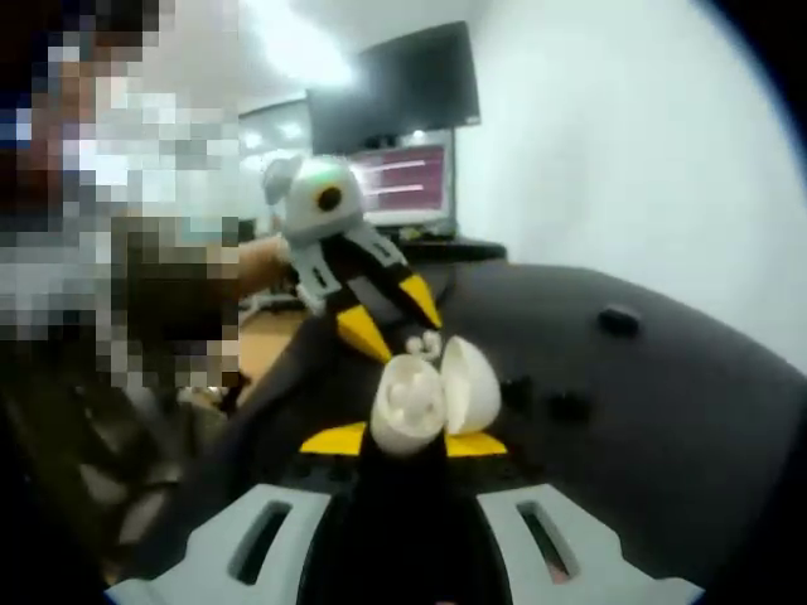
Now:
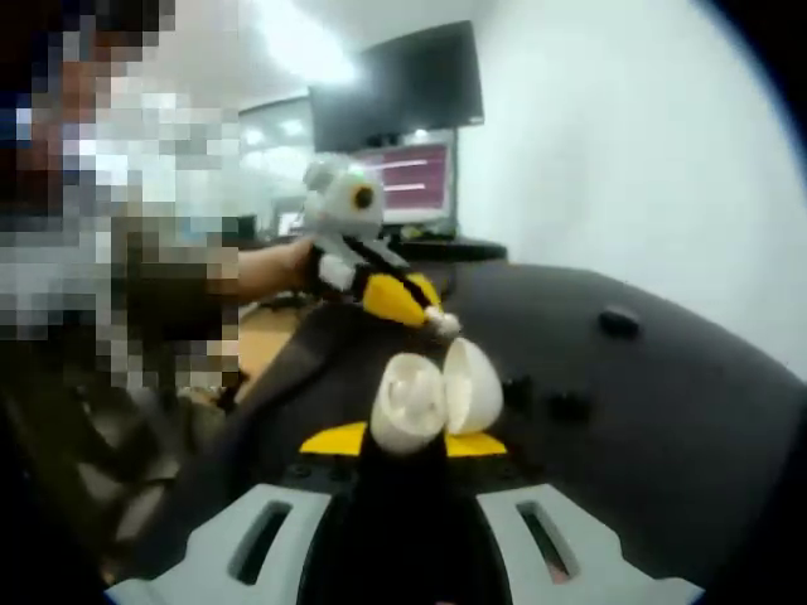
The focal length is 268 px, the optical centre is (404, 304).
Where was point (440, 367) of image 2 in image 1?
[438, 368]
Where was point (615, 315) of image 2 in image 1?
[618, 314]
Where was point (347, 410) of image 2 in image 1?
[346, 410]
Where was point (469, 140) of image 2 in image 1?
[467, 141]
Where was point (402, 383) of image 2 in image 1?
[400, 385]
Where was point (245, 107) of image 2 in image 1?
[244, 111]
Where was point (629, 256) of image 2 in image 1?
[629, 255]
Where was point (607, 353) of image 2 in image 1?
[606, 352]
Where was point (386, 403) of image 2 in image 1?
[385, 405]
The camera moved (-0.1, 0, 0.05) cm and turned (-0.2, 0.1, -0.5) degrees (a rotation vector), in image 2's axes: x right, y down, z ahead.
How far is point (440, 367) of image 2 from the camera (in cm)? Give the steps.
Match in image 1: (438, 368)
Lens distortion: small
Without the rotation = (438, 368) rotated by (0.2, -0.1, 0.5) degrees = (437, 367)
Parallax in x = 437 - 440 = -3 px, too small to triangulate
Estimated depth ≈ 18.4 cm
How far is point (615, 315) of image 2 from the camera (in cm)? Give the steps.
Match in image 1: (618, 314)
Lens distortion: too large to triangulate
Estimated depth ≈ 23.6 cm
